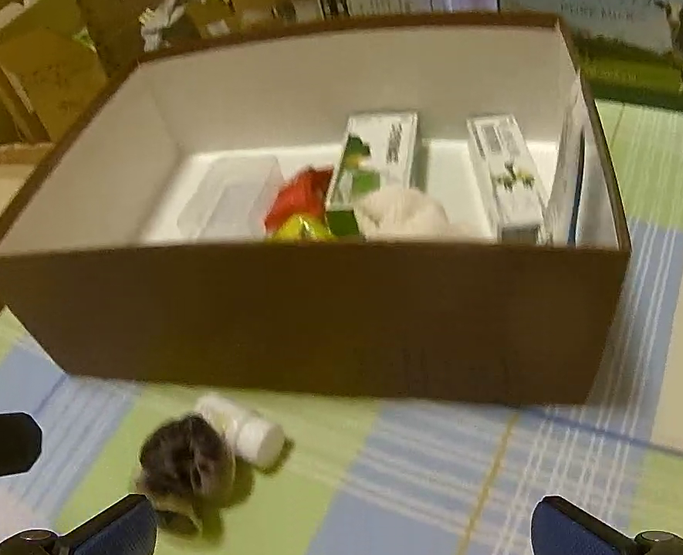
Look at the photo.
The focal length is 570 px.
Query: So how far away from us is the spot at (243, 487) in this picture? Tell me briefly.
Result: I'd say 29.3 cm.
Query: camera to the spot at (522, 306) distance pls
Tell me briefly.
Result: Depth: 23.8 cm.
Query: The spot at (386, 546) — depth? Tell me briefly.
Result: It's roughly 25.6 cm from the lens.
